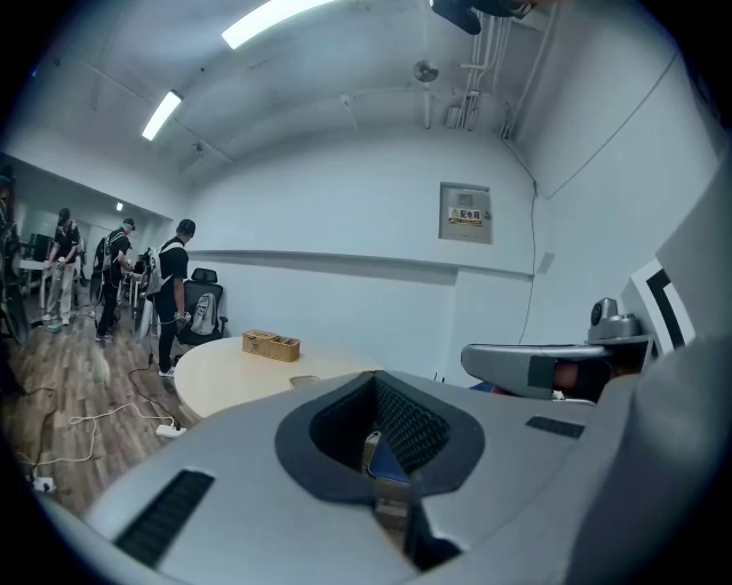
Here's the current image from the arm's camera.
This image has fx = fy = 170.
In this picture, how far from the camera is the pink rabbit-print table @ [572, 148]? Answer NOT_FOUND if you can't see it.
NOT_FOUND
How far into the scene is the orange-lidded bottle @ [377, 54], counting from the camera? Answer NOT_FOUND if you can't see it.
NOT_FOUND
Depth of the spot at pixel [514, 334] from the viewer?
1.15 meters
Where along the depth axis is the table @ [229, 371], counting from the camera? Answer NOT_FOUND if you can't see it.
0.54 meters
